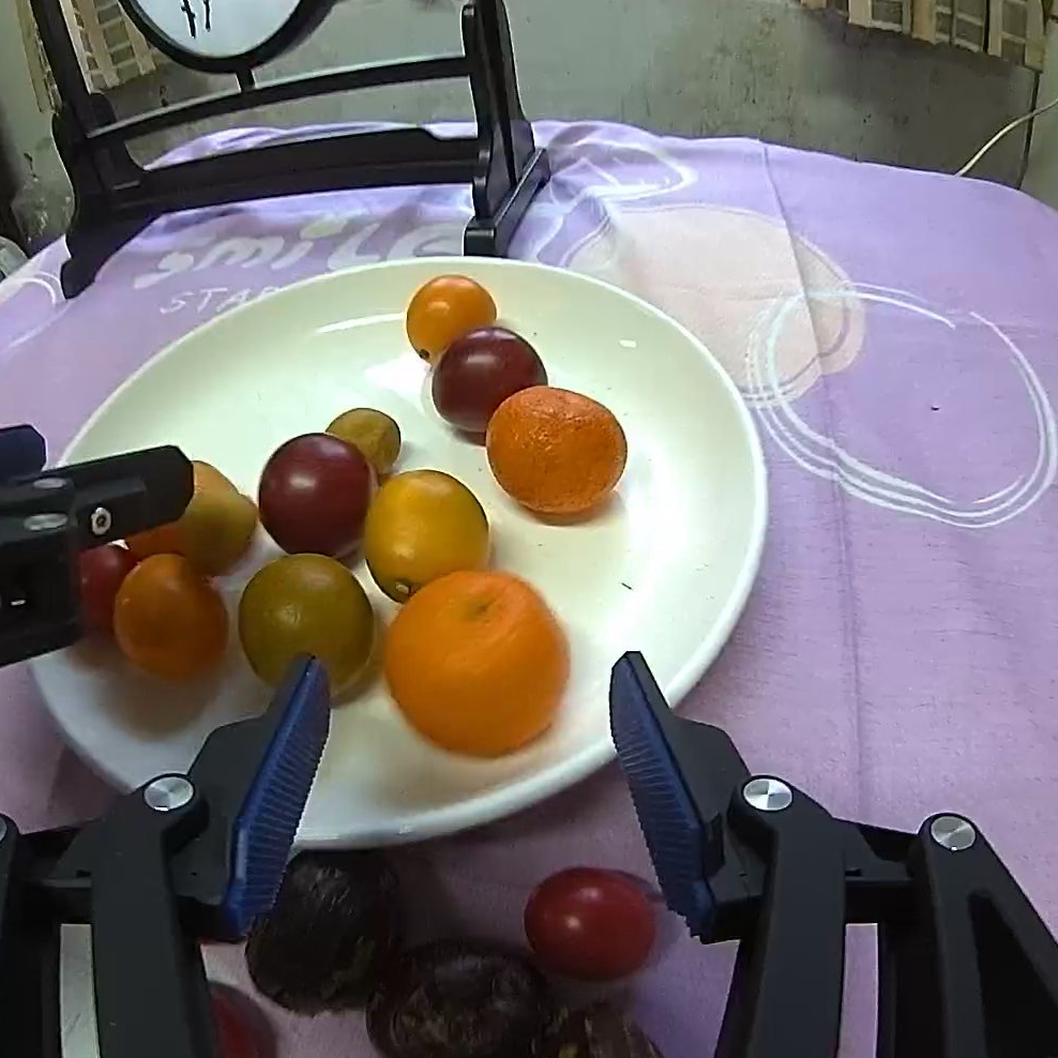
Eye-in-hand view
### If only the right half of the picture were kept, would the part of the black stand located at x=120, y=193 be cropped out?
yes

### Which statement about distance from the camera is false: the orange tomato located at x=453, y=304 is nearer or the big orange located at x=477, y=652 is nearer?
the orange tomato is nearer

